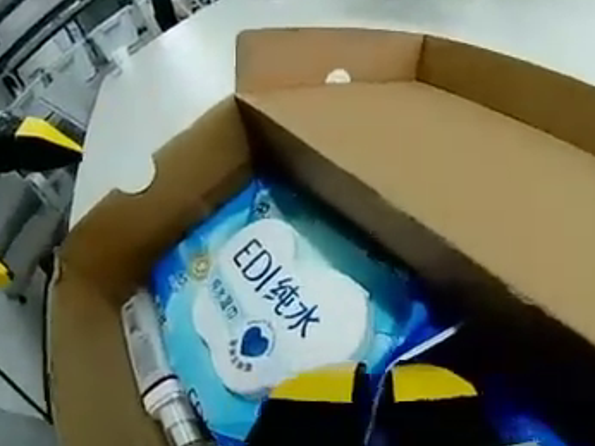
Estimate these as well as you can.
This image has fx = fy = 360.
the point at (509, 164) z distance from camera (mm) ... 130
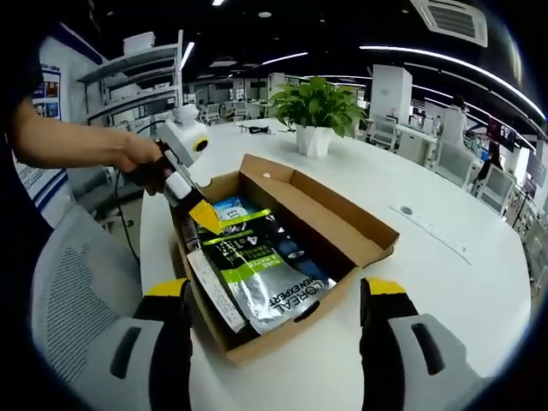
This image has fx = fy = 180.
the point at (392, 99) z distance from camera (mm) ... 3731
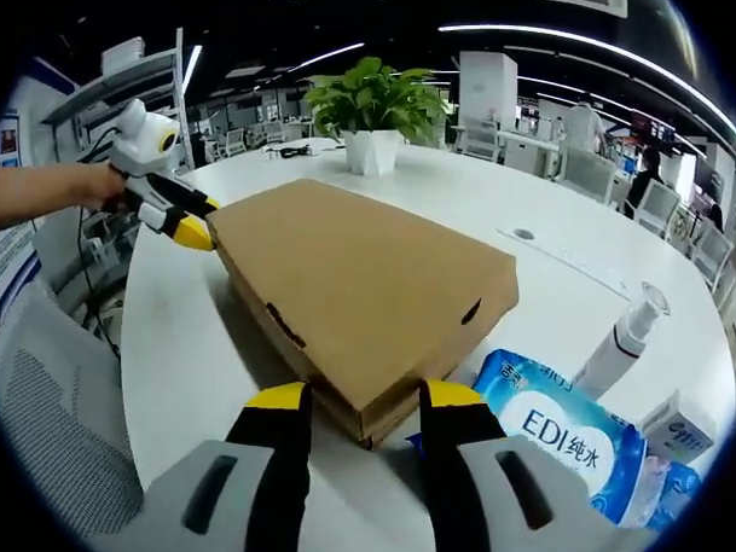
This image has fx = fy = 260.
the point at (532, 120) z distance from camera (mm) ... 4082
